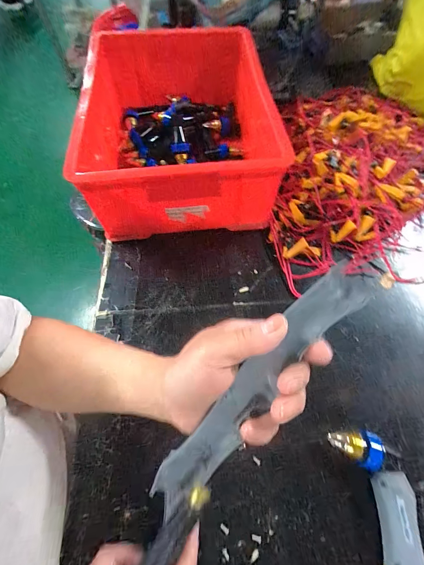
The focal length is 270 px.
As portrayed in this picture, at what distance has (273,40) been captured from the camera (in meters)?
0.635

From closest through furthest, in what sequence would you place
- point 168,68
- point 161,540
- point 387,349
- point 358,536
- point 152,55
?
point 161,540, point 358,536, point 387,349, point 152,55, point 168,68

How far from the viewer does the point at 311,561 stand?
28.5 centimetres

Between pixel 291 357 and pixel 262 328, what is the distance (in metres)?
0.041

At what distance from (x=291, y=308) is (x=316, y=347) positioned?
0.035m

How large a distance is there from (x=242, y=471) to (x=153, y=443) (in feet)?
0.366

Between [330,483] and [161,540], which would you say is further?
[330,483]

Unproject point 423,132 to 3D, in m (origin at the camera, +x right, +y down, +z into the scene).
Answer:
(0.443, -0.313, 0.565)

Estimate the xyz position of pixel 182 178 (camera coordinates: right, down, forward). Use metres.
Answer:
(-0.040, -0.138, 0.358)

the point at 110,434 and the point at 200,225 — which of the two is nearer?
the point at 110,434

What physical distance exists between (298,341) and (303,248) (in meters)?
0.256

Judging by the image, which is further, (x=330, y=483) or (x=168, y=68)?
(x=168, y=68)

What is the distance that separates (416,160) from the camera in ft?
1.858

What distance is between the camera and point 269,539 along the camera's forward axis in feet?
0.953

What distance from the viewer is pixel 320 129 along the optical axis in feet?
1.690

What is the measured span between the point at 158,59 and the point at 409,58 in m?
0.528

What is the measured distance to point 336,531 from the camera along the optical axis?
11.64 inches

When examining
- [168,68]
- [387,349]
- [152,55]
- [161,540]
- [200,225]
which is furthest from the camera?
[168,68]

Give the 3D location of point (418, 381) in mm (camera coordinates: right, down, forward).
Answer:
(279, 134, 366)

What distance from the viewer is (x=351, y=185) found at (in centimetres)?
44.9

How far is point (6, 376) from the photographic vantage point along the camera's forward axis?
288 mm

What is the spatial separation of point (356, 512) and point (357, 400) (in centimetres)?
11.9

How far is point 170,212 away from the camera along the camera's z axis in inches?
16.59
